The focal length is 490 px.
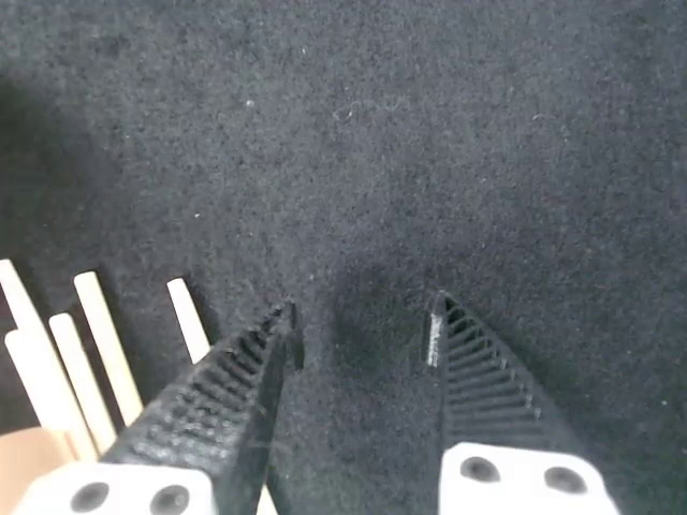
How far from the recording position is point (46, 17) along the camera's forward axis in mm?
144

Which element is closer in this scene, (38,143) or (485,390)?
(485,390)

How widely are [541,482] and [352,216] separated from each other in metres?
0.081

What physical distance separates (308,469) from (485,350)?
0.068 metres

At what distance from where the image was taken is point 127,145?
0.142 meters

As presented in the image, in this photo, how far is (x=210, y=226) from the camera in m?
0.140

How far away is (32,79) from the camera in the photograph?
0.474ft

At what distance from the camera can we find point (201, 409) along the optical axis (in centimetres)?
9.2

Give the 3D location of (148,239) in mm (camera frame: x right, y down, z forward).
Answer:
(-55, -3, 142)

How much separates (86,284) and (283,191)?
0.063 m

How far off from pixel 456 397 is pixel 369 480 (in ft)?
0.197

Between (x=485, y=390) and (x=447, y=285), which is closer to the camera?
(x=485, y=390)

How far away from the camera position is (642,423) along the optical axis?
0.425 feet

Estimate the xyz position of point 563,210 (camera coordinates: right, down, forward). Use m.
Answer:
(0.060, -0.011, 0.130)

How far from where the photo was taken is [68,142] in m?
0.144

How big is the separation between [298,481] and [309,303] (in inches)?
2.00

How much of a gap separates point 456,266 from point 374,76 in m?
0.057

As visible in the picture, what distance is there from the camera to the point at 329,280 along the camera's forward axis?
0.137 metres

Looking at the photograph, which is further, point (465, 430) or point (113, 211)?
point (113, 211)

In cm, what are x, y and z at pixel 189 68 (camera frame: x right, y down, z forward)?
(-4.2, -5.2, 13.9)

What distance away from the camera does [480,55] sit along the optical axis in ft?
0.428
